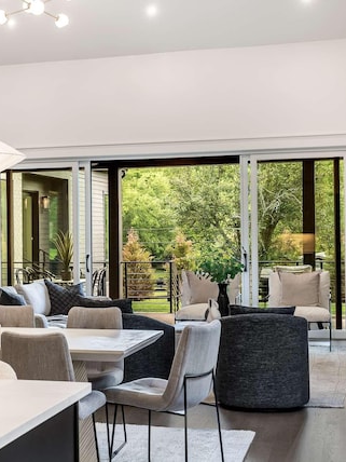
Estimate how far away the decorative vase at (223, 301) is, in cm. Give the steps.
Opposite edges: (221, 282), (224, 316)
True span ≈ 31.3 cm
Apparent span = √((224 - 221)² + (316 - 282)²) = 34 px
Focal length ≈ 870 px
Distance from the camera = focal length × true span / apparent span = 870 × 31.3 / 34 = 800.9 cm
